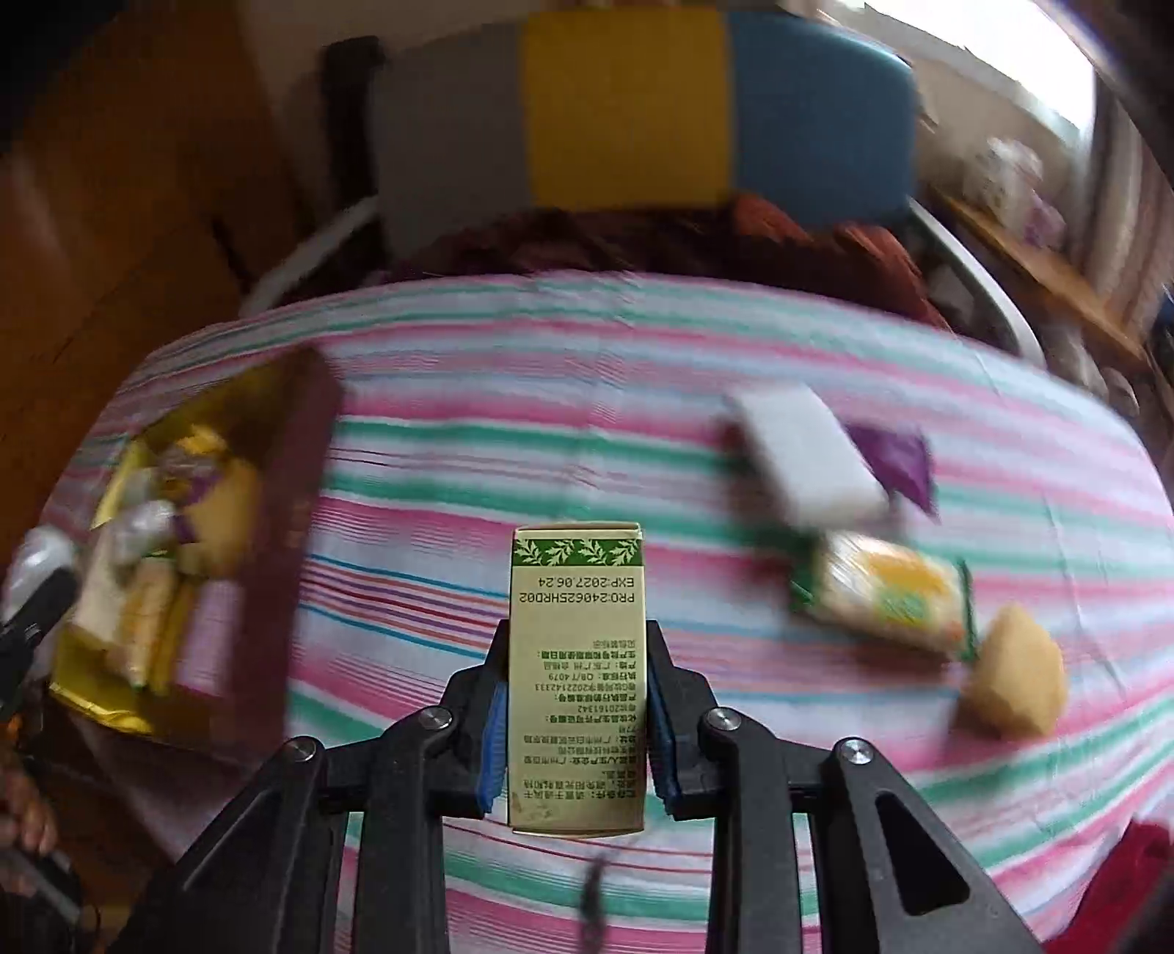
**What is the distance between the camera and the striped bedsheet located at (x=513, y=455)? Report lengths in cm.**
The striped bedsheet located at (x=513, y=455) sits about 25.9 centimetres away.

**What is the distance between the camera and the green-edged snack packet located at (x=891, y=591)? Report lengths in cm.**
The green-edged snack packet located at (x=891, y=591) sits about 17.5 centimetres away.

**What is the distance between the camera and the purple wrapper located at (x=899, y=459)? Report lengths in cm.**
The purple wrapper located at (x=899, y=459) sits about 20.8 centimetres away.

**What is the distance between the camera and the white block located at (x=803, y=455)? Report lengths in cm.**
The white block located at (x=803, y=455) sits about 21.2 centimetres away.

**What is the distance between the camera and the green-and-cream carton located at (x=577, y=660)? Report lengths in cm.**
The green-and-cream carton located at (x=577, y=660) sits about 9.5 centimetres away.

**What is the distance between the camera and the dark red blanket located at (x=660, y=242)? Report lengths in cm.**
The dark red blanket located at (x=660, y=242) sits about 59.2 centimetres away.

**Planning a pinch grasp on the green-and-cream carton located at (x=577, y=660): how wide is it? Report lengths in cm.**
About 3.0 centimetres, judging by the image.

